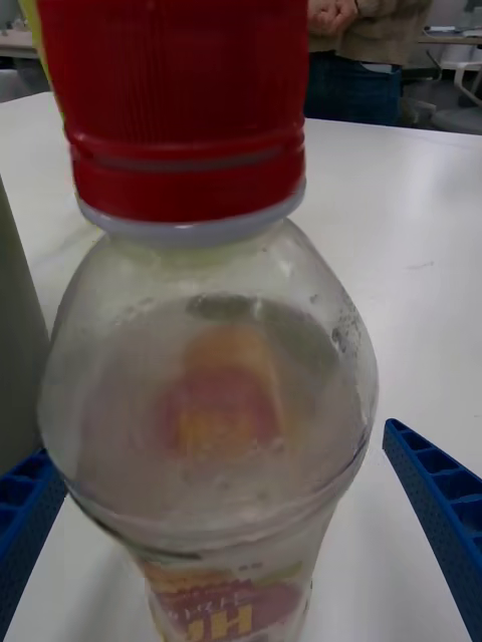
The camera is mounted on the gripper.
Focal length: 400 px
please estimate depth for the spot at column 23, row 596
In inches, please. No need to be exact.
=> Its depth is about 7 inches.
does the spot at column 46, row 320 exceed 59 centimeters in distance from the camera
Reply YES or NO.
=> NO
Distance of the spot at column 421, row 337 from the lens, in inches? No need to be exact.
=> Depth: 11 inches.
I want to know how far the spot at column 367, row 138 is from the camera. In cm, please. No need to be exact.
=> Somewhere near 66 centimeters.
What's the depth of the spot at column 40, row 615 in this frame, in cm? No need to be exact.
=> Approximately 17 centimeters.
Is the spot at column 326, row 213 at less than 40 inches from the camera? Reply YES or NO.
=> YES
